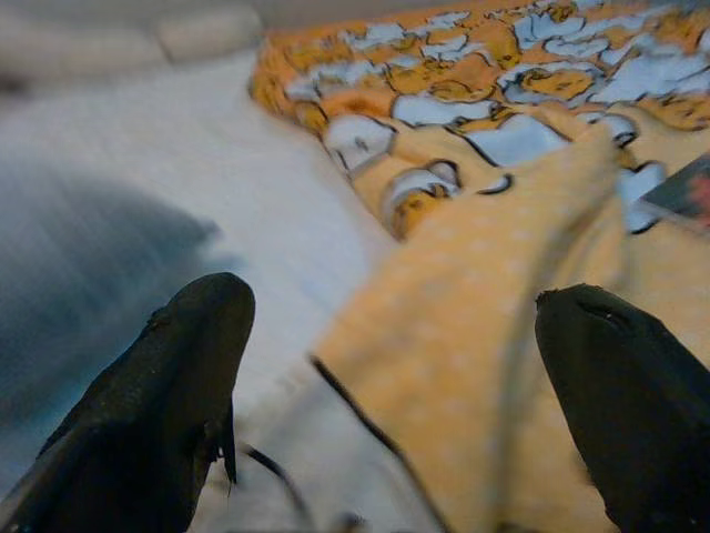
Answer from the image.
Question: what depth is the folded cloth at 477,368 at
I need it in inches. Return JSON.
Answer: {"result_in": 10.4}

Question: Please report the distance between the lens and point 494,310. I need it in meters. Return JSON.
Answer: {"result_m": 0.271}

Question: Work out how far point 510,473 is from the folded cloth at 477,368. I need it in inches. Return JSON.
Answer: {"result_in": 2.7}

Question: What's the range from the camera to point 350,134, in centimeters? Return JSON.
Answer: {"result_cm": 53.9}

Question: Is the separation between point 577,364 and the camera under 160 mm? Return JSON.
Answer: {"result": true}

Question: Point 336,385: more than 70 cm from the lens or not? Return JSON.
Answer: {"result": false}

